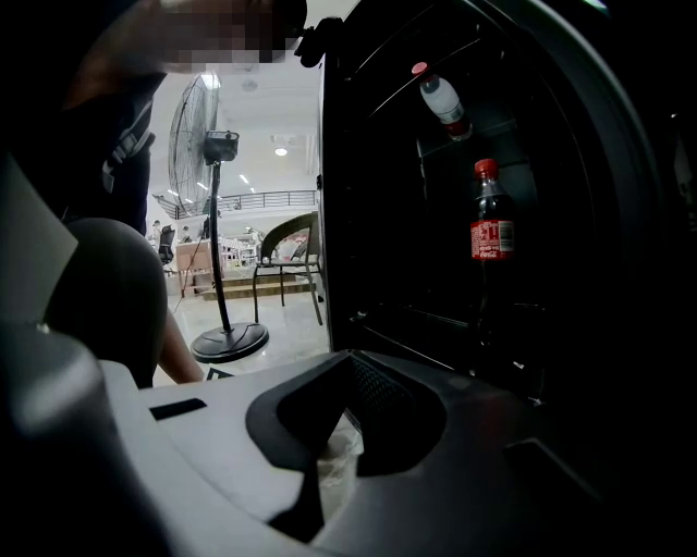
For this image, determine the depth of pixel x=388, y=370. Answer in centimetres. 8.3
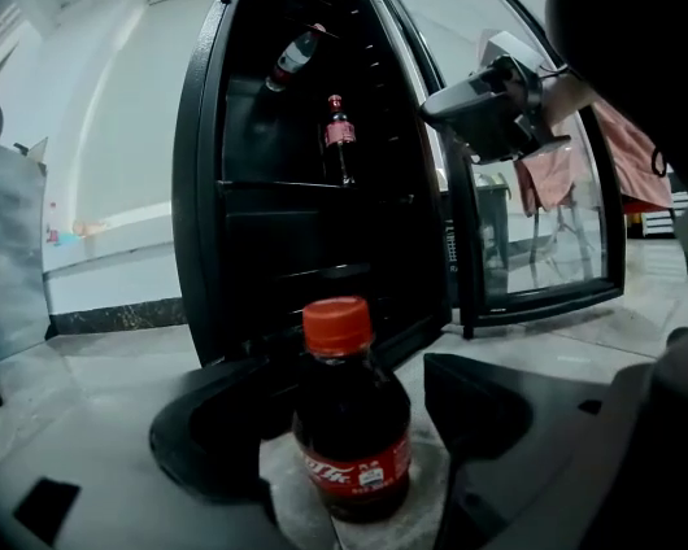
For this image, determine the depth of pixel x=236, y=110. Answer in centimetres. 38.2
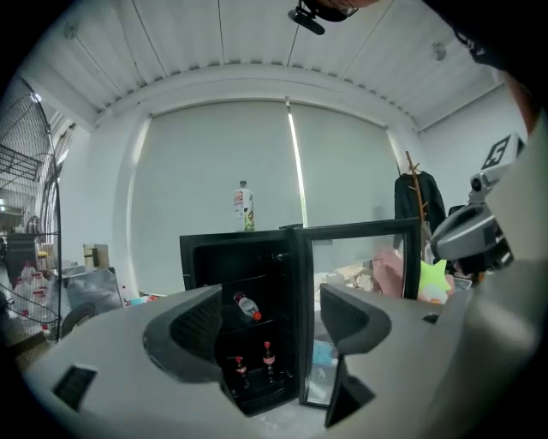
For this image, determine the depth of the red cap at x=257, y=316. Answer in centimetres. 46.0
